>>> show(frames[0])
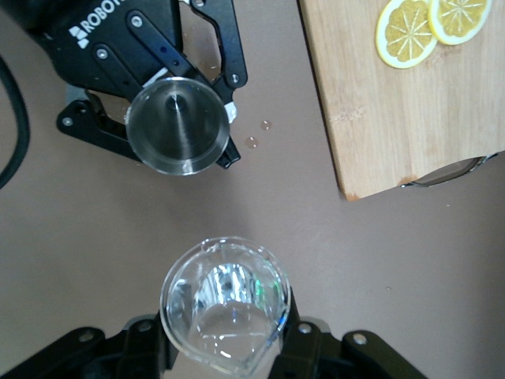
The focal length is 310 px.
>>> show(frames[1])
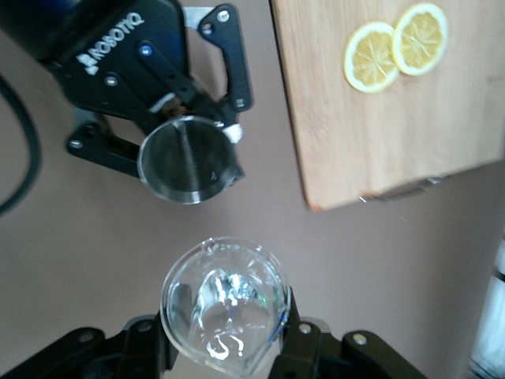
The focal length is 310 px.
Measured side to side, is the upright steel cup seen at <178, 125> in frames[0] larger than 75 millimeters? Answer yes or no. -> no
